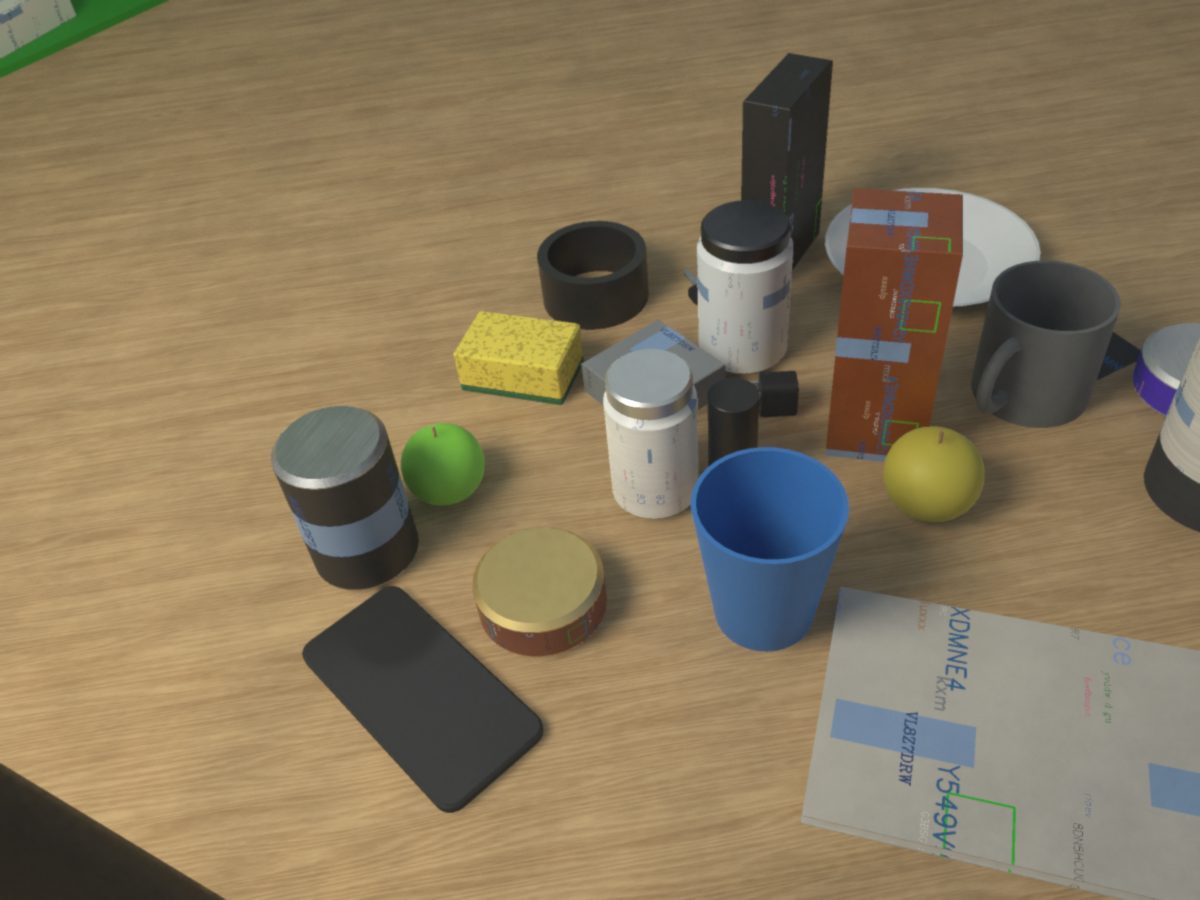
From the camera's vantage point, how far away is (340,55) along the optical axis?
4.380ft

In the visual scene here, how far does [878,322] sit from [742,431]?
112mm

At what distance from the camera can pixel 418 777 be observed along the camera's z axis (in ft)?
2.005

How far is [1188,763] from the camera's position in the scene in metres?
0.579

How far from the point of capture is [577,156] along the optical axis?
3.647 ft

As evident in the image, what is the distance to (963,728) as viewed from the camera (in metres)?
0.604

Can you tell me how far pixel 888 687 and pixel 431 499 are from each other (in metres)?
0.332

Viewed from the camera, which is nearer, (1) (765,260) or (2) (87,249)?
(1) (765,260)

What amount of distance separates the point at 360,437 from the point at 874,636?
344mm

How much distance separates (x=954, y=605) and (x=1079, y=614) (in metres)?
0.076

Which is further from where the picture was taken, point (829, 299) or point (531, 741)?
point (829, 299)

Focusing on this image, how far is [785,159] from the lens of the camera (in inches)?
33.01

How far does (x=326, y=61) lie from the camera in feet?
4.350

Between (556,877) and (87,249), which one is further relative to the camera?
(87,249)

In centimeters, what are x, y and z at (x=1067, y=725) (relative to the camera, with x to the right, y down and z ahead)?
(26.5, 15.6, 60.0)

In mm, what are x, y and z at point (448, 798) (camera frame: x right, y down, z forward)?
(-86, 198, 600)

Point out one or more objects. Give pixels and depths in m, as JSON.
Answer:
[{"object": "jar", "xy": [744, 285], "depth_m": 0.780}, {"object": "box", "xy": [893, 317], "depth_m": 0.677}]

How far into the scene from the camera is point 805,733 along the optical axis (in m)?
0.621
